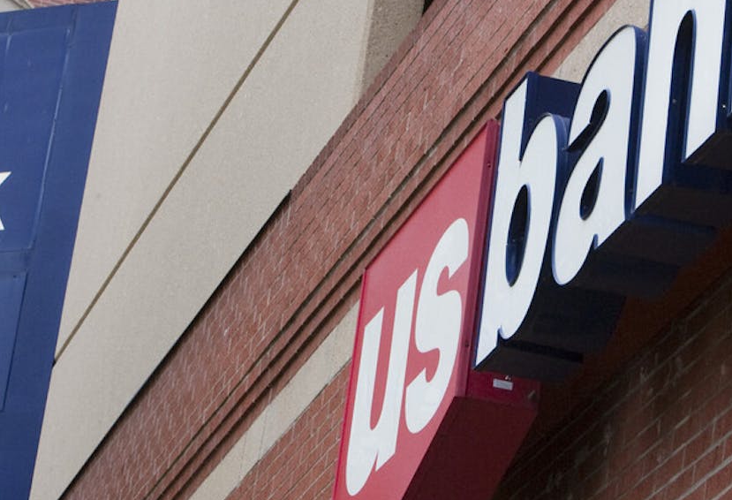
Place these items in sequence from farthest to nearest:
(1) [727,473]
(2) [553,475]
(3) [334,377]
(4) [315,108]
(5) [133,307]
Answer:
(5) [133,307] → (4) [315,108] → (3) [334,377] → (2) [553,475] → (1) [727,473]

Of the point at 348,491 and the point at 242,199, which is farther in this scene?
the point at 242,199

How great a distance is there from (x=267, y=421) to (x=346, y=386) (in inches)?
53.1

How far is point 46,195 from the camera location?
1703cm

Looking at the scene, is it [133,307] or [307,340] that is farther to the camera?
[133,307]

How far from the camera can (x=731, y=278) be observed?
21.0 feet

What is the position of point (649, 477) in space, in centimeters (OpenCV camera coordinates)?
(89, 71, 652)

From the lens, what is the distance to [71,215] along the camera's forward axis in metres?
16.9

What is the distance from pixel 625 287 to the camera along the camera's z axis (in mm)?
6391

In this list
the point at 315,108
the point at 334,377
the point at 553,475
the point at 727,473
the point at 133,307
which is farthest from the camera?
the point at 133,307

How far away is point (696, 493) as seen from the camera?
6178mm

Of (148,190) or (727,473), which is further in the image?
(148,190)

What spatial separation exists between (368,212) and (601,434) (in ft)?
9.94

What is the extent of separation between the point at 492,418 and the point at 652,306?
76cm

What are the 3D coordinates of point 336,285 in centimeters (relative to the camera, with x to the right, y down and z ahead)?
(-14, 17, 1002)

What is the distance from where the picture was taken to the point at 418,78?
31.5ft

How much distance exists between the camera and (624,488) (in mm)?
6670

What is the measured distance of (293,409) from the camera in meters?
10.2

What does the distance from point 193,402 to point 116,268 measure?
11.5 ft

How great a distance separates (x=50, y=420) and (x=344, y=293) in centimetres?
646

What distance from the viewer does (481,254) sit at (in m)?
7.31

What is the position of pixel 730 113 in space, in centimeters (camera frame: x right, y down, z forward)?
(99, -37, 563)

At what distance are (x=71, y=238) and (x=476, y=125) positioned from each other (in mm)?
8595
